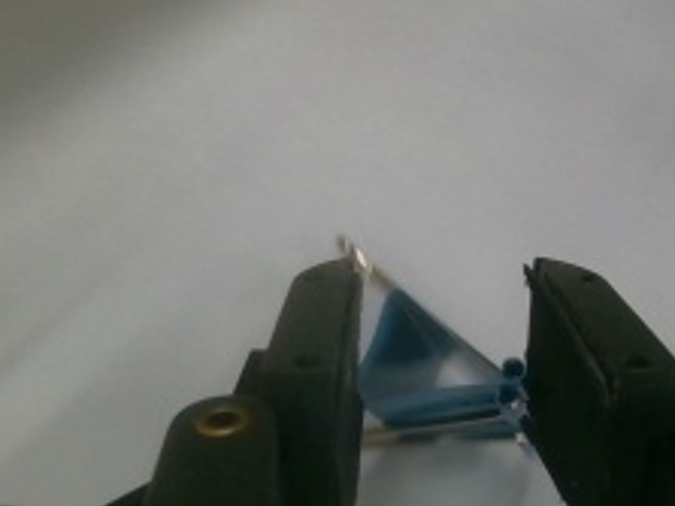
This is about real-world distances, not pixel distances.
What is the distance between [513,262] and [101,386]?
0.104m

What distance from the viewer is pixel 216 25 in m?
0.208

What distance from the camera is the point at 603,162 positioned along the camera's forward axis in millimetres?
197

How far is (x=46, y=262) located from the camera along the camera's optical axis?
0.154 metres

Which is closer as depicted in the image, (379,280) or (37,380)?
(37,380)

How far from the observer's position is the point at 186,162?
176mm

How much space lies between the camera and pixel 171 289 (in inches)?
6.08

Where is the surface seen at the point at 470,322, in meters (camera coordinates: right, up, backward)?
(0.033, -0.017, -0.159)

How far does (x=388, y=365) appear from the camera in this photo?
0.449 ft

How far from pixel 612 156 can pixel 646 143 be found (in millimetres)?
15

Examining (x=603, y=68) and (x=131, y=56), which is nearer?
(x=131, y=56)

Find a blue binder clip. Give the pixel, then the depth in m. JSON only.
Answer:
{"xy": [428, 365], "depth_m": 0.142}

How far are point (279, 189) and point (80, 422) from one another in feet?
0.245

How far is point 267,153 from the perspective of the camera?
0.596 feet

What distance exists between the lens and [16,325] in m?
0.145

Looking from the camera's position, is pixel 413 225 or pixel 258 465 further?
pixel 413 225

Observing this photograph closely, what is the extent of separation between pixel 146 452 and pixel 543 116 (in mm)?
151

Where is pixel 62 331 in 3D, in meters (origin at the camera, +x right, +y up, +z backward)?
(-0.059, -0.017, -0.145)
